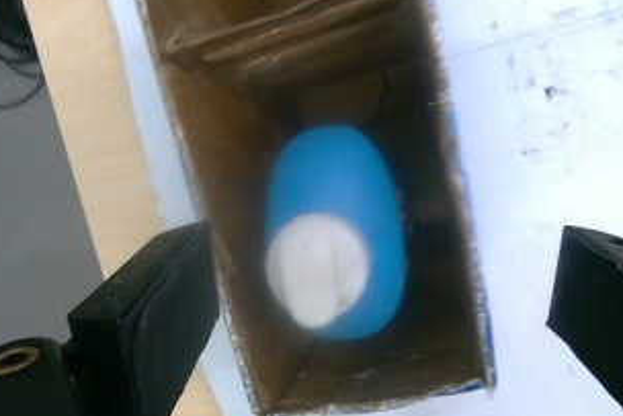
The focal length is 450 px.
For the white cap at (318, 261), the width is 32 millimeters.
